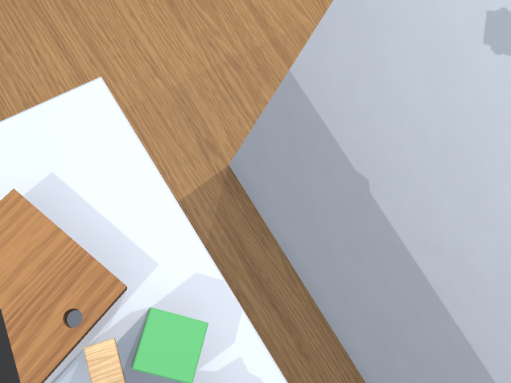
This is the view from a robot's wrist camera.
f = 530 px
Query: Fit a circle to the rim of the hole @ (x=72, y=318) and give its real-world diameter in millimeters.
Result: 14 mm
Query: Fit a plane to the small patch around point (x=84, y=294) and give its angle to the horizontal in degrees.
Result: 0°
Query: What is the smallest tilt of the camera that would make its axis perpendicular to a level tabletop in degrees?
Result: 20°
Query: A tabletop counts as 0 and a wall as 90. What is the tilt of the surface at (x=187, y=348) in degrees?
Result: 0°
